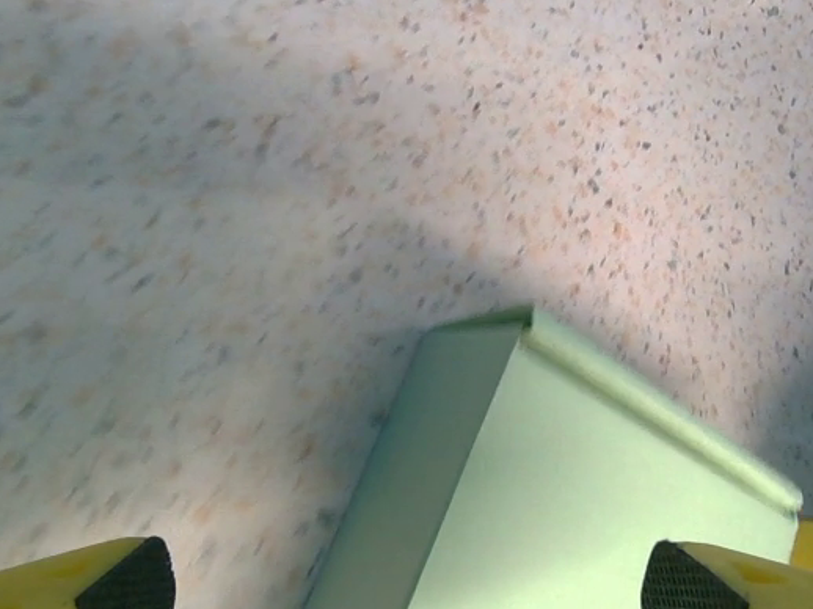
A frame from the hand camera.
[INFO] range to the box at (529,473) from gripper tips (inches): 1.6
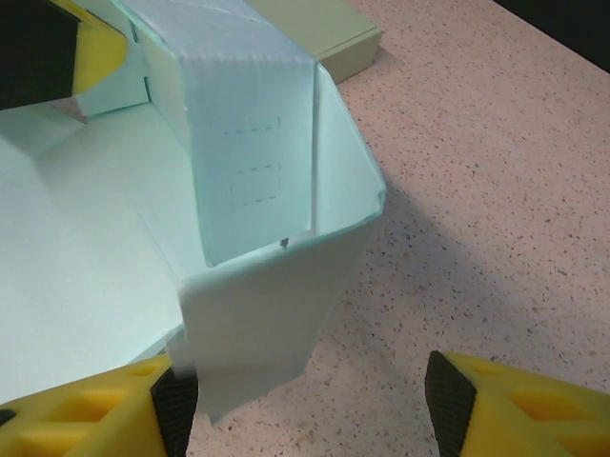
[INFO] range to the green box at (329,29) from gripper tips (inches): 12.6
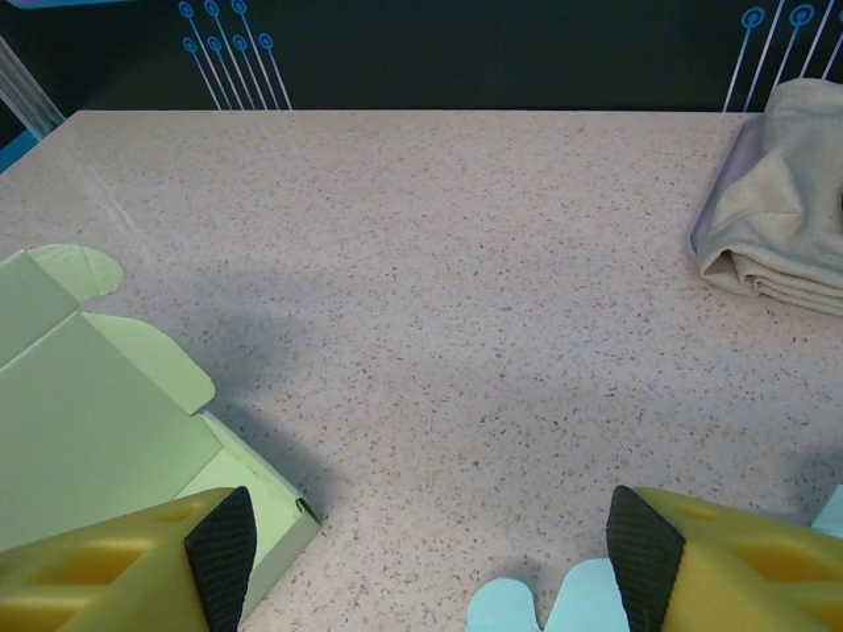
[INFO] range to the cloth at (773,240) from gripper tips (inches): 14.6
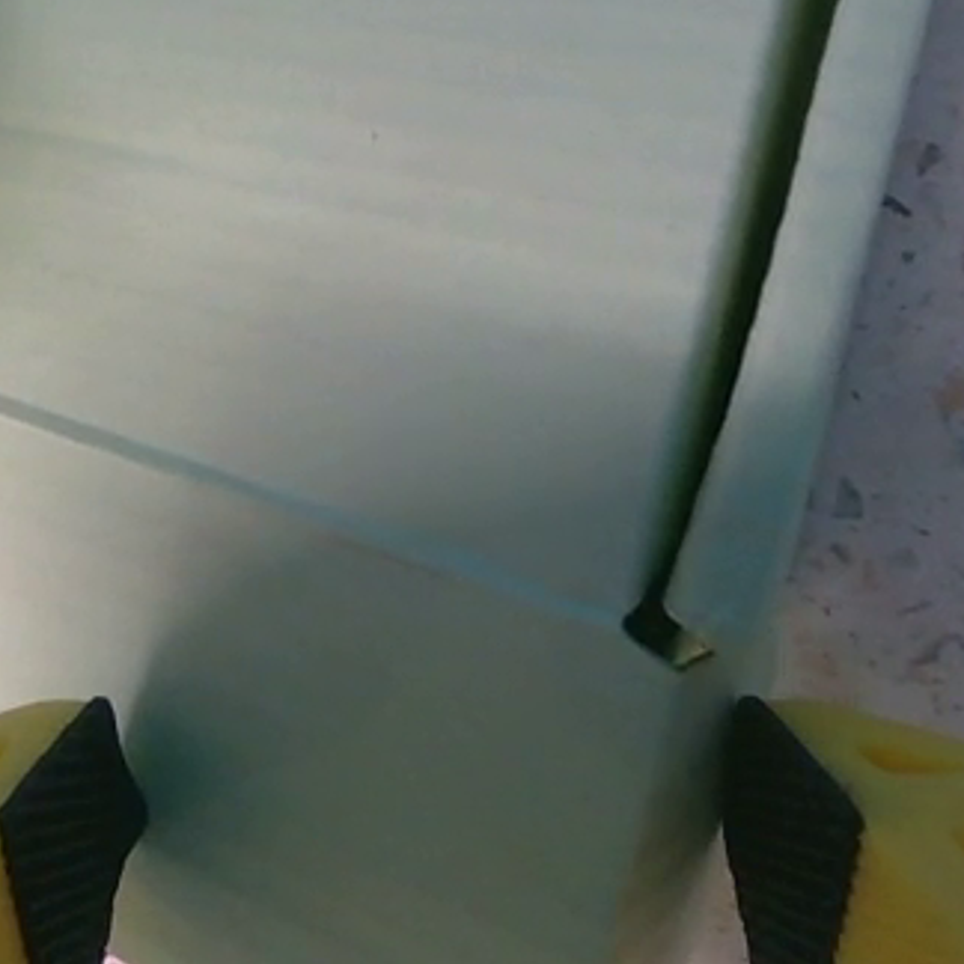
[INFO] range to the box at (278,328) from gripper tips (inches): 1.5
